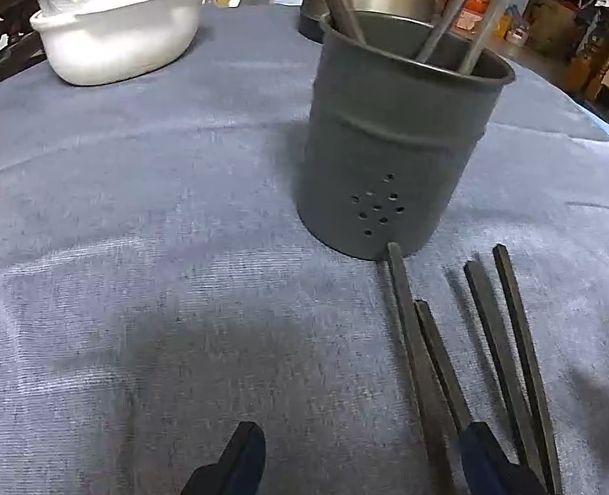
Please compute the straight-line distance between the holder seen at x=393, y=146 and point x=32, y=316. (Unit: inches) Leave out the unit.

6.8

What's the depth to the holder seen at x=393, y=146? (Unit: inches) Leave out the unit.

5.6

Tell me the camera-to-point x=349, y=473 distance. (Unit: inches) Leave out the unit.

4.8

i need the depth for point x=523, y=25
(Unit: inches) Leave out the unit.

134.8

